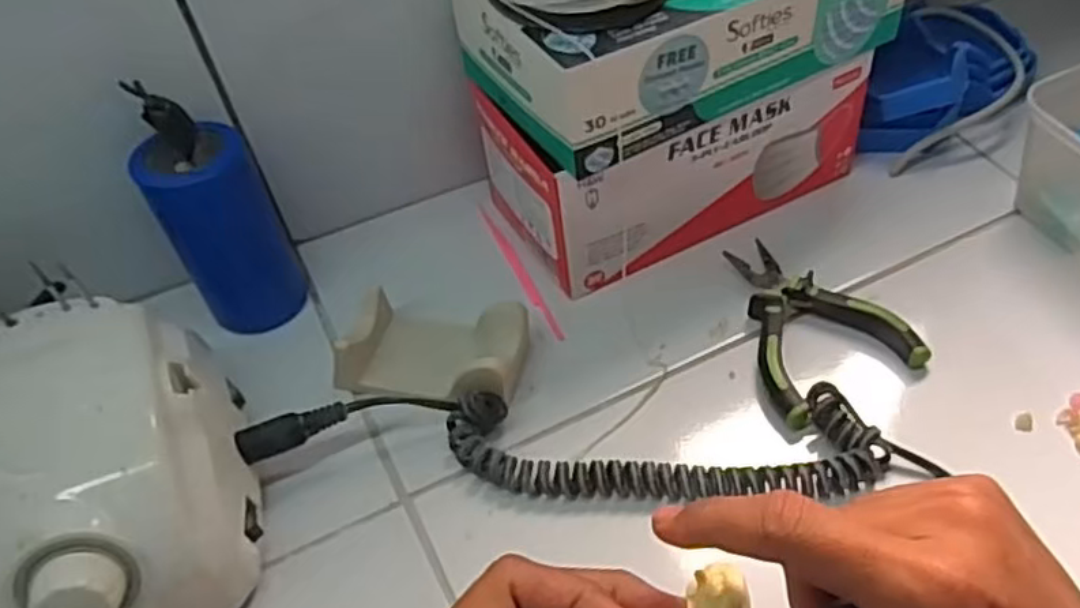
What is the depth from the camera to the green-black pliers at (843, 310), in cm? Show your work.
Edge pixels: (723, 255), (808, 423)
True span across the view ≈ 10.0 cm
Span in the image = sqrt((808 - 723)^2 + (423 - 255)^2) = 188 px
Focal length ≈ 870 px
Depth = focal length * true span / span in the image = 870 * 10.0 / 188 = 46.3 cm
